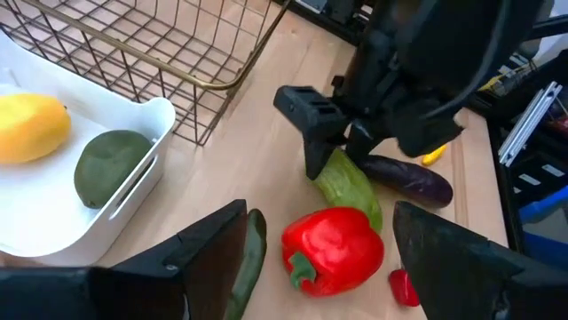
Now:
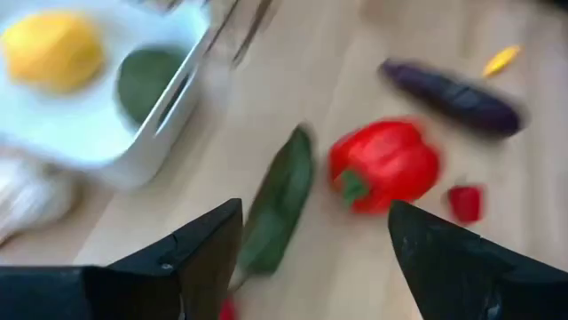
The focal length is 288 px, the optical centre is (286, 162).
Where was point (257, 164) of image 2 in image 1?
hidden
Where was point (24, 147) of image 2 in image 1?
out of view
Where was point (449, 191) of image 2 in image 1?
[391, 275]
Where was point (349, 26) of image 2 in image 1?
hidden
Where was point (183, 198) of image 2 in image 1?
hidden
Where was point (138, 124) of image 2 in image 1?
[94, 208]
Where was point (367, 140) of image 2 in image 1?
[318, 228]
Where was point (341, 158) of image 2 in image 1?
[292, 242]
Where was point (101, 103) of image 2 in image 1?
[59, 179]
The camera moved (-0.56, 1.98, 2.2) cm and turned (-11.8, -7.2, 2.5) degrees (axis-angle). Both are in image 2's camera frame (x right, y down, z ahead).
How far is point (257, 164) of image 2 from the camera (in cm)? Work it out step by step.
Same point in image 1: hidden, so can't triangulate
Depth by eye ≈ 25.9 cm
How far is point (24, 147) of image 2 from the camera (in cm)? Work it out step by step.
Same point in image 1: out of view, so can't triangulate
Depth by eye ≈ 18.4 cm
